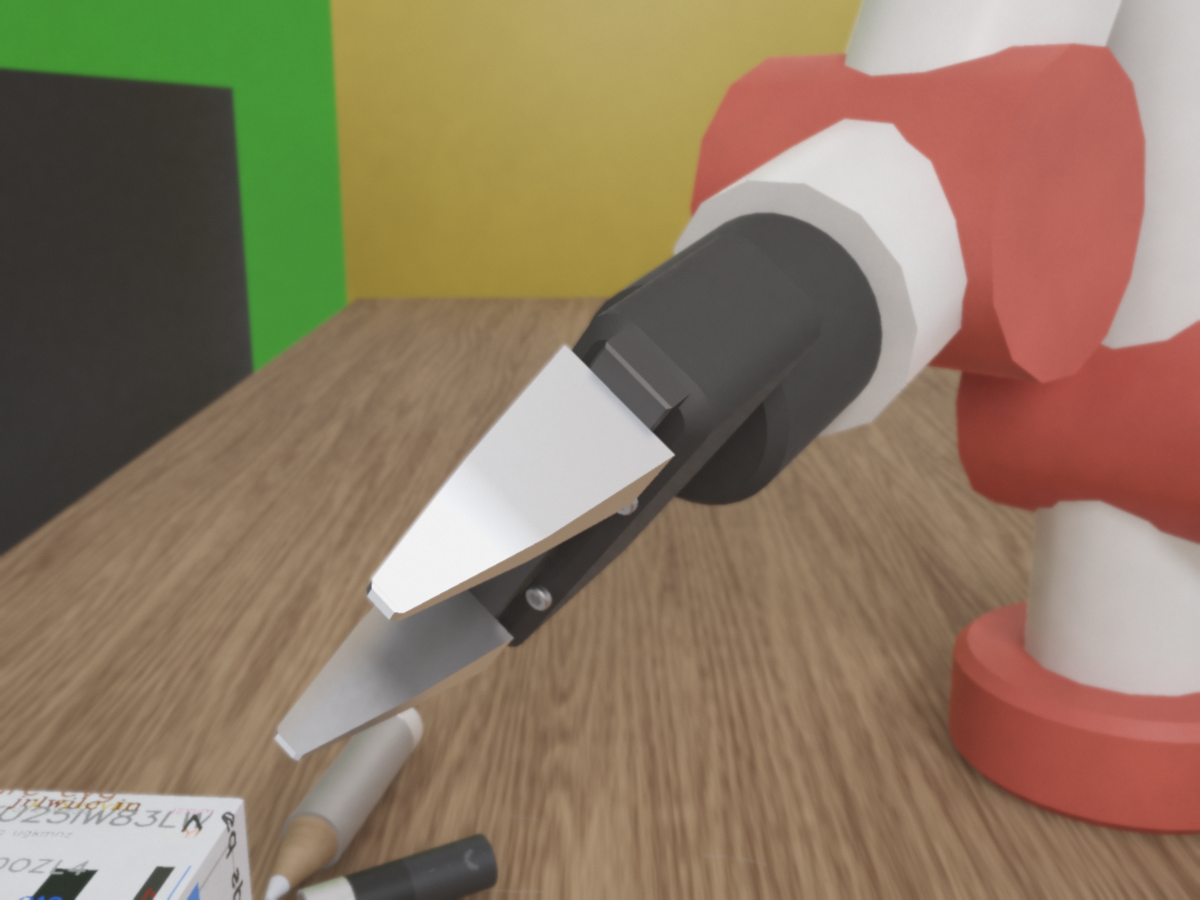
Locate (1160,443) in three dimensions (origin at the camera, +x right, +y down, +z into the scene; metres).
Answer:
(0.150, -0.002, 0.337)

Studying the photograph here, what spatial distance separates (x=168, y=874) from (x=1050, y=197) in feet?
0.74

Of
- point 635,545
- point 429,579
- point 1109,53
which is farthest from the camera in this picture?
point 635,545

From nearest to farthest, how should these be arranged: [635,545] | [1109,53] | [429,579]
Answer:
1. [429,579]
2. [1109,53]
3. [635,545]

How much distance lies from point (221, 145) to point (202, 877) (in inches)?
50.19

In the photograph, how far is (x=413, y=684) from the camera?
21.2 centimetres

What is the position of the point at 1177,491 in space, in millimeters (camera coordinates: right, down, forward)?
(155, 11, 339)

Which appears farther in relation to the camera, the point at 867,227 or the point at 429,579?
the point at 867,227

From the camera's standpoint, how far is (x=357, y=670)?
0.21m

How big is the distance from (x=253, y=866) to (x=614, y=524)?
19.8cm

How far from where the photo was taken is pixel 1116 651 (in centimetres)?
36.8

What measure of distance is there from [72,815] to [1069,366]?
23.8 cm

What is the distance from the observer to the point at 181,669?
0.47 m

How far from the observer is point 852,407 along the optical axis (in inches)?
10.86

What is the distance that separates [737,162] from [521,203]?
3.726 feet

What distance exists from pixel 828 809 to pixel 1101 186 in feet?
0.63

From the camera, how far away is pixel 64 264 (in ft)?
3.18

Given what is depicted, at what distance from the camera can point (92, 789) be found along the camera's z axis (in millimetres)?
386

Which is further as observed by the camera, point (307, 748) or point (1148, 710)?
point (1148, 710)

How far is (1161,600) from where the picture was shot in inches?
14.21

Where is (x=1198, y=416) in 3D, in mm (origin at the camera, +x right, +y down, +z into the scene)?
(157, -9, 330)

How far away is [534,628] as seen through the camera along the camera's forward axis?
236mm
